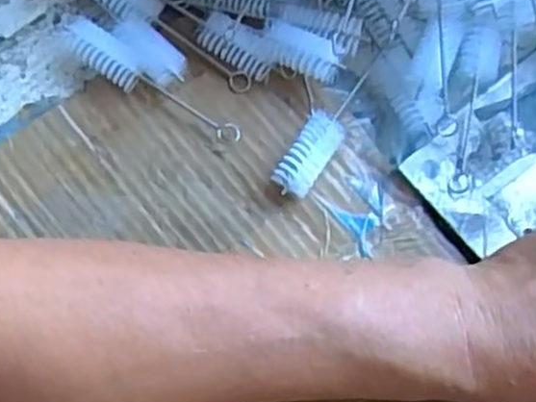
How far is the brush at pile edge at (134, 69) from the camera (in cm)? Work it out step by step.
Edges: (62, 33), (239, 129)
Actual size ≈ 10.1 cm
Size in pixels = √((239 - 62)² + (129 - 33)²) = 201 px
Focal length ≈ 770 px
Distance from the camera = focal length × actual size / size in pixels = 770 × 10.1 / 201 = 38.7 cm
